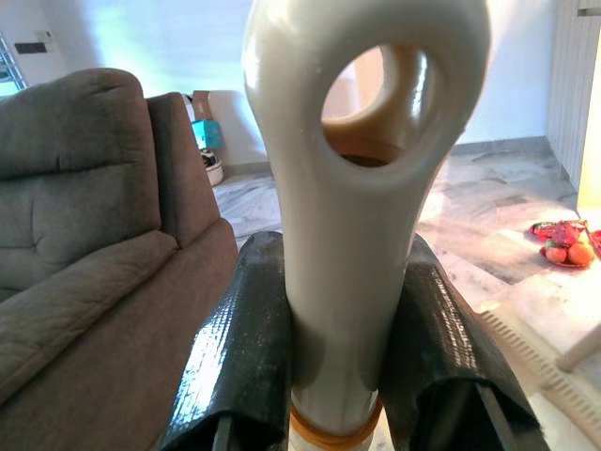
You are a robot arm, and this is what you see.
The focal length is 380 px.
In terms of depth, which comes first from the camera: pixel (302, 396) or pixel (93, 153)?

pixel (302, 396)

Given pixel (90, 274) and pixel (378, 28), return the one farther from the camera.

pixel (90, 274)

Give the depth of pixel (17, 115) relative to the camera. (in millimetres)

889mm

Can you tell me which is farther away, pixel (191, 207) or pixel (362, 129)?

pixel (191, 207)

